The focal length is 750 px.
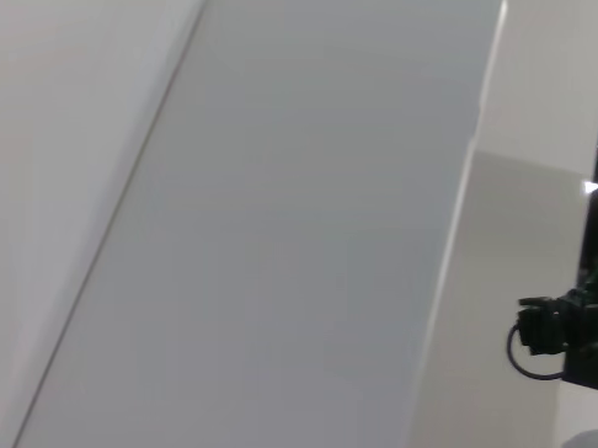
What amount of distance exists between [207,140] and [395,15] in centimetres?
29.7

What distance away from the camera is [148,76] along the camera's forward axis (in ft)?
2.881

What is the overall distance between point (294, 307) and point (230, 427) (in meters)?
0.142

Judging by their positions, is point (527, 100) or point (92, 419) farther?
point (527, 100)

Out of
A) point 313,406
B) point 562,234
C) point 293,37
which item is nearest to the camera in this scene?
point 313,406

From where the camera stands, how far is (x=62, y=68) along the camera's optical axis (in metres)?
0.712

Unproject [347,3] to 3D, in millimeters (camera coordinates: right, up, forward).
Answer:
(63, 287, 975)

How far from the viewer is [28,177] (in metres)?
0.699

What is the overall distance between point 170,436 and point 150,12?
463 mm

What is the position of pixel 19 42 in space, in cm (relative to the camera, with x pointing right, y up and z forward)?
(-23.6, 15.3, 64.4)

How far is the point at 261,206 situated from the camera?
0.861m

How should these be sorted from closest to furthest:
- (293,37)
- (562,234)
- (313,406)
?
(313,406) < (293,37) < (562,234)

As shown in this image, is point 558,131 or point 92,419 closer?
point 92,419

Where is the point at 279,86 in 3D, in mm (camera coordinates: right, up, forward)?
(-23, 169, 923)

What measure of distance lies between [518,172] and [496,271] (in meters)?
0.284

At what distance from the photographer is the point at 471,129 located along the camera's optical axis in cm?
89.9

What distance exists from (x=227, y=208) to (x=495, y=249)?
1085 mm

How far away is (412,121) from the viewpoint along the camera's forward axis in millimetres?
904

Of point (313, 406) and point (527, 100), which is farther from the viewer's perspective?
point (527, 100)

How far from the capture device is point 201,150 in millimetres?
889

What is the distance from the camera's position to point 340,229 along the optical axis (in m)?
0.849

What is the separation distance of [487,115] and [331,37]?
113.4cm

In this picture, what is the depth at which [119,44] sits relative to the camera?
0.802 metres
